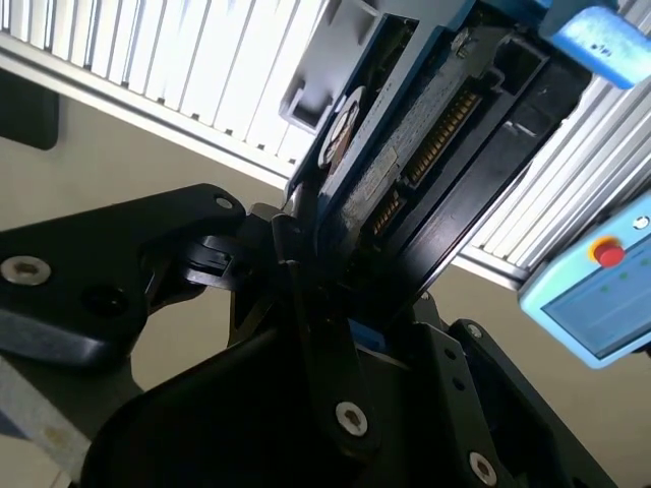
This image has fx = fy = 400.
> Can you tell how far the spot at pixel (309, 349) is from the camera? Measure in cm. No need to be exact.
8
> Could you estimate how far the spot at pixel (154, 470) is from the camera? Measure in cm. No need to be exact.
5
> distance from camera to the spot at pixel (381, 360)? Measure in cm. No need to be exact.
10
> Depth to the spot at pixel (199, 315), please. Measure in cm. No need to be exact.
156
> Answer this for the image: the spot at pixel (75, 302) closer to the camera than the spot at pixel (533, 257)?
Yes
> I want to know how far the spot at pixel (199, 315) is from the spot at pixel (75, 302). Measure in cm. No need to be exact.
158
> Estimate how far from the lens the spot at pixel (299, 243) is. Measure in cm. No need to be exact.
12
